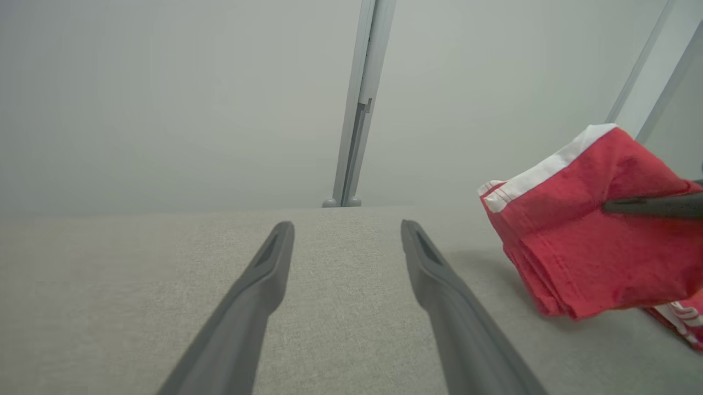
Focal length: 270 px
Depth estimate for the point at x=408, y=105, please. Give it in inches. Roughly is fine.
about 27 inches

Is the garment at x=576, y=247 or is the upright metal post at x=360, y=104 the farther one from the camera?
the upright metal post

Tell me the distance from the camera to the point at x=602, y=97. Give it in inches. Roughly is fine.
about 37 inches

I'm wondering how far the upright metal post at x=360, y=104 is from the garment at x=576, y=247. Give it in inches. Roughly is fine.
about 21 inches

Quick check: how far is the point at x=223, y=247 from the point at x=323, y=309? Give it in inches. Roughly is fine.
about 5 inches

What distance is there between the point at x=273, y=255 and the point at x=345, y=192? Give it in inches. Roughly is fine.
about 26 inches

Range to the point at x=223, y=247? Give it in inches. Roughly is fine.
about 11 inches

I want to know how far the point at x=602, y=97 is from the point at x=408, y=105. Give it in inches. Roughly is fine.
about 33 inches

